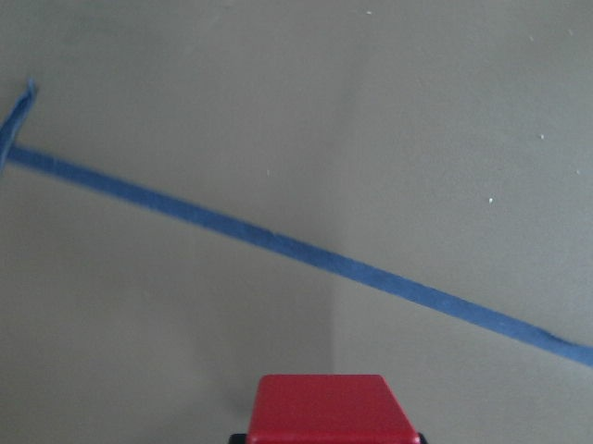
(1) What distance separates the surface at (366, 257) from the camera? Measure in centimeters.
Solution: Looks like 22.1 centimeters.
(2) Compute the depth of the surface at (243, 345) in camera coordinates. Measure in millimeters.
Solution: Estimated at 210 millimeters.
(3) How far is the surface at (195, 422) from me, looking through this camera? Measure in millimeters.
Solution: I'd say 204 millimeters.
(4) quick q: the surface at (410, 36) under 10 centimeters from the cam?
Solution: No
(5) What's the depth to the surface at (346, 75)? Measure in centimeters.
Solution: 23.1 centimeters.
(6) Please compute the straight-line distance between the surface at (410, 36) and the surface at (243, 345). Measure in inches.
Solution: They're about 7.4 inches apart.
